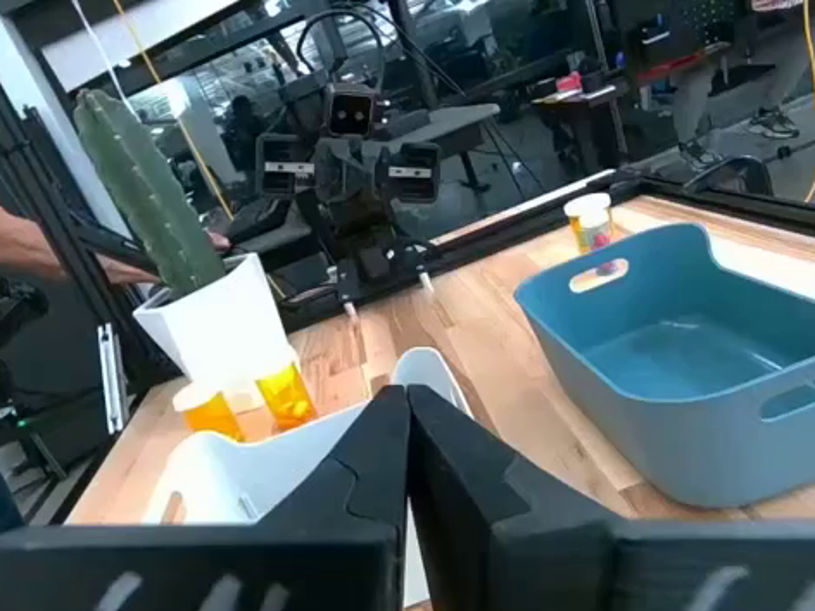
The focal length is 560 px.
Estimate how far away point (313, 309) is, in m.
0.771
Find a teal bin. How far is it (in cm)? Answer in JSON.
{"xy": [710, 373], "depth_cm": 36.8}
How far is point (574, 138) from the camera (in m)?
2.757
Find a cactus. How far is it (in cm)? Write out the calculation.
Pixel: (130, 163)
Edge pixels: (116, 204), (171, 173)
Apparent size = √((171 − 116)² + (204 − 173)²) = 63 px
Actual size ≈ 6.7 cm
Distance from the camera = focal length × actual size ÷ apparent size = 560 × 6.7 ÷ 63 = 59.6 cm
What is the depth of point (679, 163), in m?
3.258
